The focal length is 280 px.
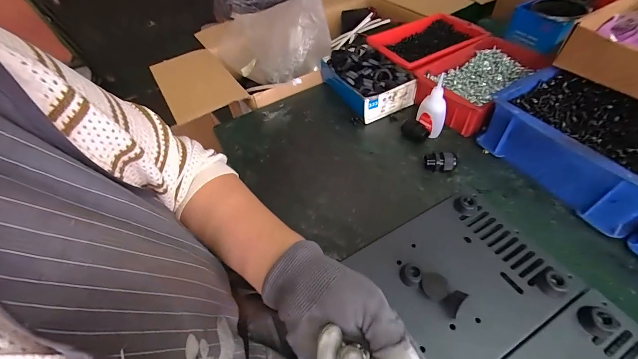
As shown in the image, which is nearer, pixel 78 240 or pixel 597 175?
pixel 78 240

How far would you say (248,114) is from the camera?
0.521 meters

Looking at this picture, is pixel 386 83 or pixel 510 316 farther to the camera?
pixel 386 83

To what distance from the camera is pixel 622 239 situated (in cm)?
31.7

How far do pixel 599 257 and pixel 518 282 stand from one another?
0.106 m

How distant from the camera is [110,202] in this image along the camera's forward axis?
176mm

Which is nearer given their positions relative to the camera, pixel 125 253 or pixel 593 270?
pixel 125 253

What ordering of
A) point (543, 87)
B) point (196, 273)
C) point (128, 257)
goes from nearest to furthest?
1. point (128, 257)
2. point (196, 273)
3. point (543, 87)

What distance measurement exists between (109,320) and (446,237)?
315 millimetres

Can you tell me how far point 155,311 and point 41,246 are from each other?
74 mm

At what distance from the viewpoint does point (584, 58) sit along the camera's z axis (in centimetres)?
35.7

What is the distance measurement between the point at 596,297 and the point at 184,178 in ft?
1.374

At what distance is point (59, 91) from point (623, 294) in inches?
19.83

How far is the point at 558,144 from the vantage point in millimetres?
322

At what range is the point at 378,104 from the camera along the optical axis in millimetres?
459

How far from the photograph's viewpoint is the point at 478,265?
0.997 feet

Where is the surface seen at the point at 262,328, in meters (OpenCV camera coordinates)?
(-0.069, 0.181, 0.347)

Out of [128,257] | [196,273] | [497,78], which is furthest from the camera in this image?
[497,78]

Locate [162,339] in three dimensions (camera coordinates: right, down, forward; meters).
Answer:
(-0.103, 0.106, 0.188)

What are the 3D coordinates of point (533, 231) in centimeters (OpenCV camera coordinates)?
(24.6, 6.0, 32.7)

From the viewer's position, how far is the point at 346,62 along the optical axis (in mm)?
503

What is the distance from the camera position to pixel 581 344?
0.256 meters

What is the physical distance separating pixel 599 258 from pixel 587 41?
0.833 feet
